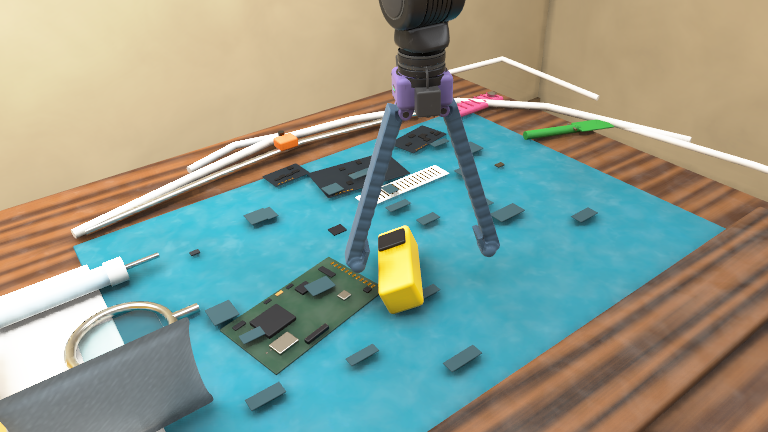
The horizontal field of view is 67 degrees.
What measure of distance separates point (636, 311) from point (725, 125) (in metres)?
2.00

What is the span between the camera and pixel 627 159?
52.29 inches

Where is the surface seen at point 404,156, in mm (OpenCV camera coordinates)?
(49, -141, 1367)

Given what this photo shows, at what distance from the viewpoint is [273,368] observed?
0.84m

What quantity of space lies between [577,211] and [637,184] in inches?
7.45

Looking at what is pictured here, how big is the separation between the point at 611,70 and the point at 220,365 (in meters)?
2.59

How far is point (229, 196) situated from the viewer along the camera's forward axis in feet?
4.09

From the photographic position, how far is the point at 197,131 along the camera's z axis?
7.146 feet

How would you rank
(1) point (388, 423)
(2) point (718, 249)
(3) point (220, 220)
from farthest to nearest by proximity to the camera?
(3) point (220, 220) → (2) point (718, 249) → (1) point (388, 423)

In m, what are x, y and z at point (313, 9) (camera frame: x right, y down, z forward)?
(-0.273, -0.801, 2.238)

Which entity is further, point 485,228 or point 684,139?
point 684,139

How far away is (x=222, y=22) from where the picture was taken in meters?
2.05

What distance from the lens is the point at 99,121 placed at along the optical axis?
1.96 m

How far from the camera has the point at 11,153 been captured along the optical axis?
72.49 inches

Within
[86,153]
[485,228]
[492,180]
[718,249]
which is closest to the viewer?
[485,228]

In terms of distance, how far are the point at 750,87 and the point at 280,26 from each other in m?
1.90

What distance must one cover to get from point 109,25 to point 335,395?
157.6 cm

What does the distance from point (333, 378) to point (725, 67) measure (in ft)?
7.65

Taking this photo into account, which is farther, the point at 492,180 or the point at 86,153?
the point at 86,153

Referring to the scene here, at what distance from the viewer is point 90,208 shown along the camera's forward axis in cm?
123.8

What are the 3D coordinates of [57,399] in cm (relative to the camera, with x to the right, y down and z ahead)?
(-36.5, 20.5, 64.5)

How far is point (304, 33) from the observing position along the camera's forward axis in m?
2.26

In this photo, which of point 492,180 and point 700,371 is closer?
point 700,371
